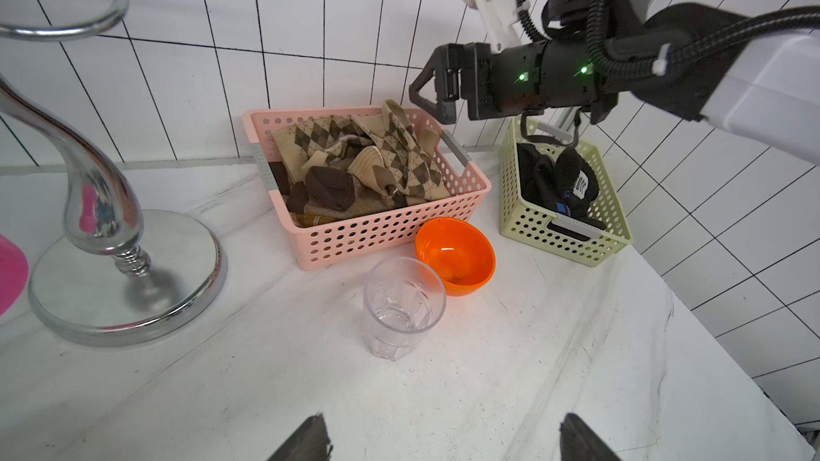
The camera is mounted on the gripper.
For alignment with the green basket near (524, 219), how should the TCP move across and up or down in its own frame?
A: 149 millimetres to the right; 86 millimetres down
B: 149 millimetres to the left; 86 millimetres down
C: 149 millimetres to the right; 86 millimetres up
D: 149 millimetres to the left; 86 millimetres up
A

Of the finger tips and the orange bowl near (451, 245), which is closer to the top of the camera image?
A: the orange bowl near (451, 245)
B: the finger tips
A

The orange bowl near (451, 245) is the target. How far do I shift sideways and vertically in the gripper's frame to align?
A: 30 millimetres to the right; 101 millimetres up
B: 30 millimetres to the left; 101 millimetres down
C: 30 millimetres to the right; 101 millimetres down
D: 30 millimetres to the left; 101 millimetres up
C

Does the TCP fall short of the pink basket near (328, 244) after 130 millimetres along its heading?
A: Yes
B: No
A

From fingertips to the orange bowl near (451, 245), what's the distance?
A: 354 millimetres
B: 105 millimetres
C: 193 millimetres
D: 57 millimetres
A

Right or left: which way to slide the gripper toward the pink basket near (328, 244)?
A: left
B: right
A

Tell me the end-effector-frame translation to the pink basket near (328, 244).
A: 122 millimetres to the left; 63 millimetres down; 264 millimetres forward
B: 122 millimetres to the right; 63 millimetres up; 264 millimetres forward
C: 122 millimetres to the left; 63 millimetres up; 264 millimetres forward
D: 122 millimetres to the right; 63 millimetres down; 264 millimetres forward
A

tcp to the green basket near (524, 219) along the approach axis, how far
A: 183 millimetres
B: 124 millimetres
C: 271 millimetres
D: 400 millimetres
D

